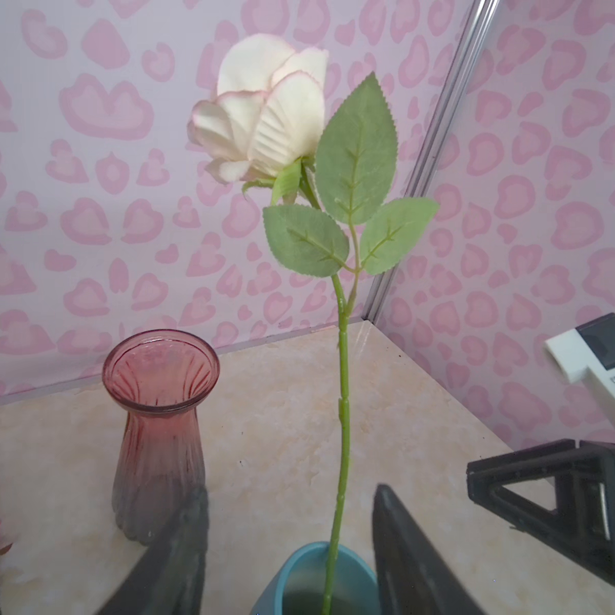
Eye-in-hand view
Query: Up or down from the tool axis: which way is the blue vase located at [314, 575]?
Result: down
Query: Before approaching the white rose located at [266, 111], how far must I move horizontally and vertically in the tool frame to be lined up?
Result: left by 0.3 inches, up by 3.6 inches
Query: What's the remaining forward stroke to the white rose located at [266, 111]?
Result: approximately 3.6 inches
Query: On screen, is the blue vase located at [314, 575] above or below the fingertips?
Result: below
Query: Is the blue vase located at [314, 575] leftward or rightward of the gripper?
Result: right
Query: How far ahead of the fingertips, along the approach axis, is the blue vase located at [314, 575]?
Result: approximately 2.5 inches
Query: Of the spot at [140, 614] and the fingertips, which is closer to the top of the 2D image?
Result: the fingertips
